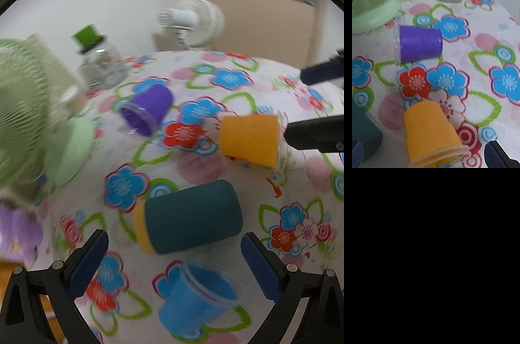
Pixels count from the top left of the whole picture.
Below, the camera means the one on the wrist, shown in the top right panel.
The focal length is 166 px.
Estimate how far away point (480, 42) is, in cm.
31.0
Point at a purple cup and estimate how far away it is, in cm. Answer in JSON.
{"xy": [419, 44], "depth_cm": 25.6}
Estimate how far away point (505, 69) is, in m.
0.277
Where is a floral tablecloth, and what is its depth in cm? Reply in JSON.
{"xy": [510, 117], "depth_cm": 23.6}
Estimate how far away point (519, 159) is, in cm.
20.5
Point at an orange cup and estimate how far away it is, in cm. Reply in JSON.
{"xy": [430, 133], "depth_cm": 17.8}
